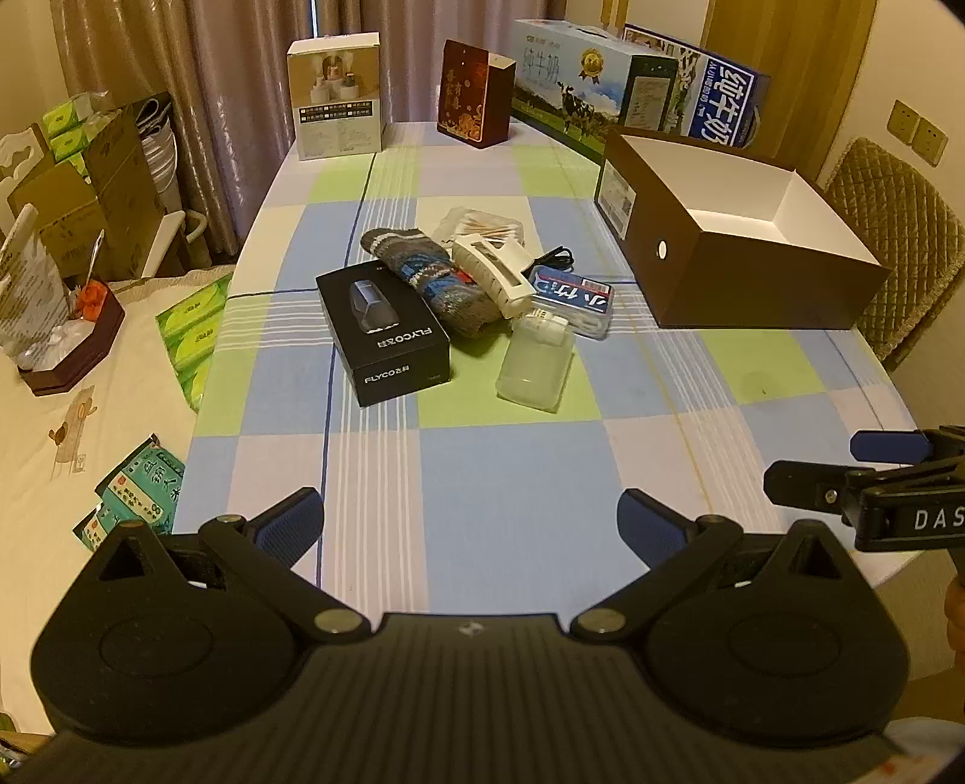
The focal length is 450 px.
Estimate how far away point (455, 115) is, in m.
0.639
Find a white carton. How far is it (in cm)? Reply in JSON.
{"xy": [338, 97], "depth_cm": 54.0}
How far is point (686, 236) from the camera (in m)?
0.359
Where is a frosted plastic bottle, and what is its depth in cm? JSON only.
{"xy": [534, 362], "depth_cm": 38.6}
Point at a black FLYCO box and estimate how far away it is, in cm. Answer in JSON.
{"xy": [386, 338], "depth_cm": 34.2}
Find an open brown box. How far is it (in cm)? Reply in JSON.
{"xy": [754, 266], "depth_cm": 36.7}
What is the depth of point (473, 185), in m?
0.578
